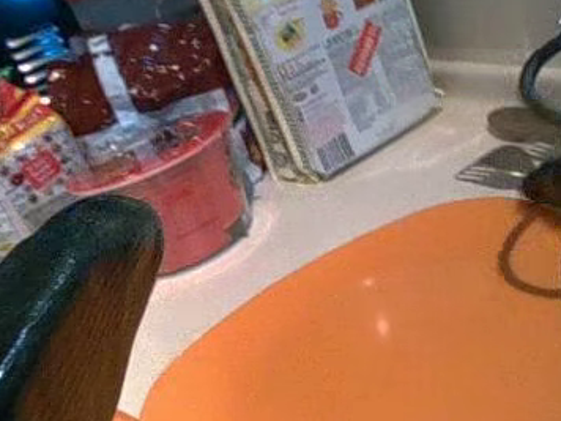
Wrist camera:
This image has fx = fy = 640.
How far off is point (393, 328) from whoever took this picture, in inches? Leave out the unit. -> 12.4
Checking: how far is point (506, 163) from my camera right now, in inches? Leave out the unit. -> 16.9
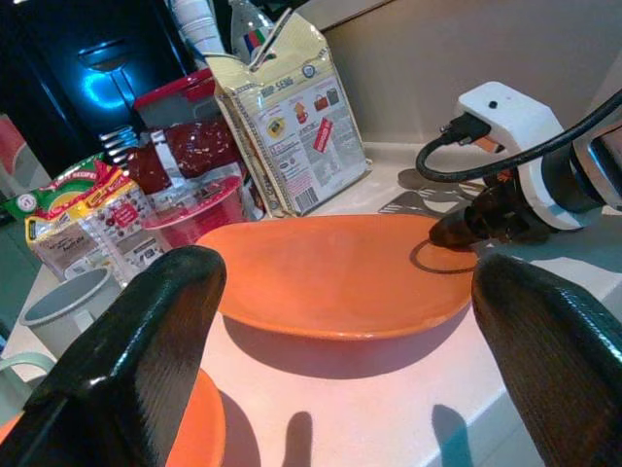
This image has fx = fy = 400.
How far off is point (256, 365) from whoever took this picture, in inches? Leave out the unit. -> 11.3
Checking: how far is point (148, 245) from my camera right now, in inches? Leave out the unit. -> 20.6
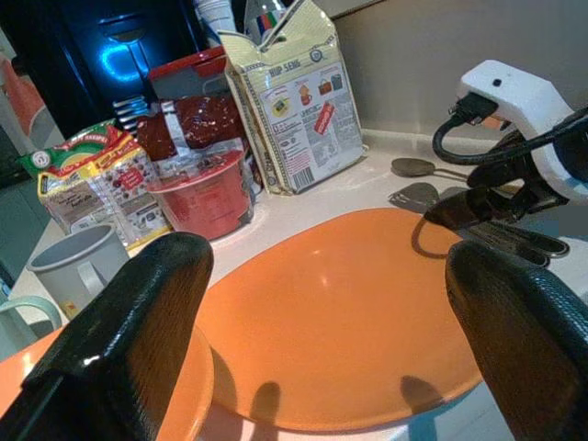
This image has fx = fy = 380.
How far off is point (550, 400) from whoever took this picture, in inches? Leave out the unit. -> 2.5
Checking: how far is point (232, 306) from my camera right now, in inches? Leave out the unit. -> 12.3
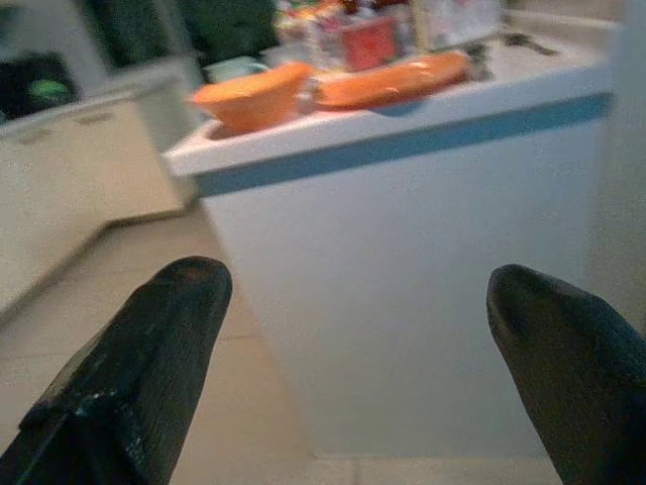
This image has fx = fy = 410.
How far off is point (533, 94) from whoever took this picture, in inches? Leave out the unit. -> 18.9
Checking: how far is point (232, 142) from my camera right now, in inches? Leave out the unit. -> 21.8
